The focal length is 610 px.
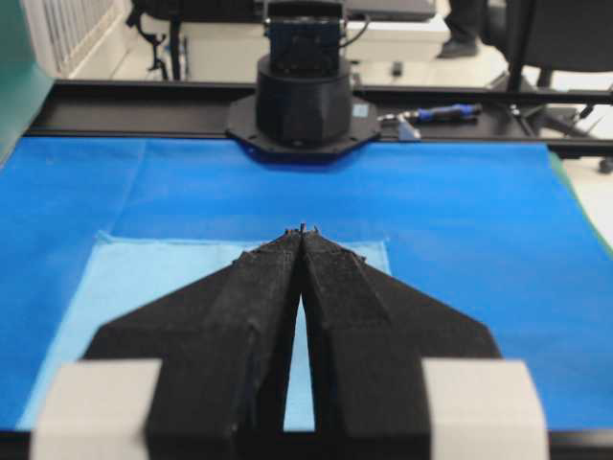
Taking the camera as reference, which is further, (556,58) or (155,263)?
(556,58)

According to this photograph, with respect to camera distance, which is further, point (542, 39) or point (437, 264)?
point (542, 39)

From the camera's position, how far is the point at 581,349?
48.9 centimetres

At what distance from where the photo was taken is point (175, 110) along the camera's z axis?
0.85m

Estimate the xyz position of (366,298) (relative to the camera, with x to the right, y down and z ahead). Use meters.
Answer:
(0.012, 0.012, 0.100)

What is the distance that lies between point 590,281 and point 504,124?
335 millimetres

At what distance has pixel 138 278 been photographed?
0.55 metres

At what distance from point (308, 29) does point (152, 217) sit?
0.856ft

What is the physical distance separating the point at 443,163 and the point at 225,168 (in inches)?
10.56

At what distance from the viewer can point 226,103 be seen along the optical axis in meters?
0.89

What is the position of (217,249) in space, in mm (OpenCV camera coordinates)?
(-75, 23, 589)

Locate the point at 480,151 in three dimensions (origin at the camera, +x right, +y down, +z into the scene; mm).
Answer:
(238, -95, 784)

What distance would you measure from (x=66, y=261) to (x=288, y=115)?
29.3 centimetres

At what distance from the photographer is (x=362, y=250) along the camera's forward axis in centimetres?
59.2

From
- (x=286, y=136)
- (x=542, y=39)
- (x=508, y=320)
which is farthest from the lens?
(x=542, y=39)

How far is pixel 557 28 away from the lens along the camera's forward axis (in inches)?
64.26

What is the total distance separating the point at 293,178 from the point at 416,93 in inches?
11.17

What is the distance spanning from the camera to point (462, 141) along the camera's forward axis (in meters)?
0.80

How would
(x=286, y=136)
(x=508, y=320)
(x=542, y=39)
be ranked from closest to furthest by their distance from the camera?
(x=508, y=320)
(x=286, y=136)
(x=542, y=39)

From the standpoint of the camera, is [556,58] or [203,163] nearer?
[203,163]

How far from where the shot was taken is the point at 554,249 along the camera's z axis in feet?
1.98

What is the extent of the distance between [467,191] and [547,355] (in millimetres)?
248

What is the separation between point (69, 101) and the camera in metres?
0.88
